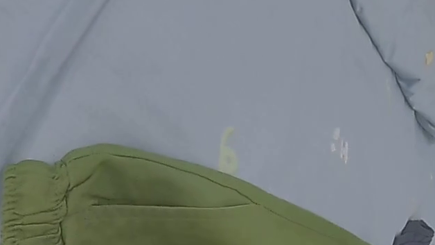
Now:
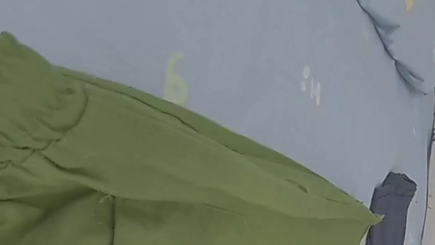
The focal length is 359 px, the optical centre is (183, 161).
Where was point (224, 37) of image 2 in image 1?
[268, 109]
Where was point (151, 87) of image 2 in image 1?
[209, 160]
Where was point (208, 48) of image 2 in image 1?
[256, 120]
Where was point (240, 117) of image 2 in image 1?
[280, 182]
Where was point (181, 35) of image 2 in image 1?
[234, 111]
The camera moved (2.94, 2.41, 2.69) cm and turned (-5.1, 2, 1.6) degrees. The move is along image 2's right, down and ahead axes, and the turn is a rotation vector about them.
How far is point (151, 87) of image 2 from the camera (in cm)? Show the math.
Same point in image 1: (209, 160)
Lens distortion: small
Without the rotation = (209, 160) rotated by (5.1, -2, -1.6) degrees = (196, 127)
Shift in x = 196 - 151 = 45 px
Pixels from centre = 196 - 183 = 13 px
Depth = (focal length * move right - pixels from centre * move ahead) / shift = (359 * 2.94 - 13 * 2.69) / 45 = (1055.46 - 34.97) / 45 = 1020.49 / 45 = 22.7 cm
